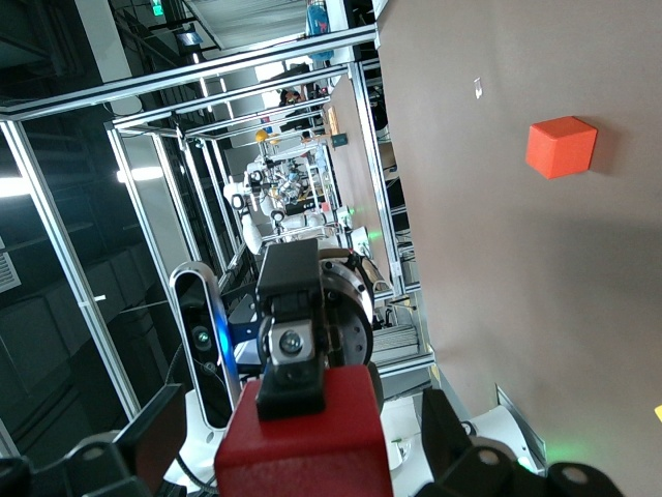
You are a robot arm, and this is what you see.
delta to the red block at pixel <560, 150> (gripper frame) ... Right 262 mm, up 136 mm and forward 287 mm.
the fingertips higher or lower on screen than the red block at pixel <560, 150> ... Lower.
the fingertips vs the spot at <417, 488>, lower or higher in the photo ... Higher.
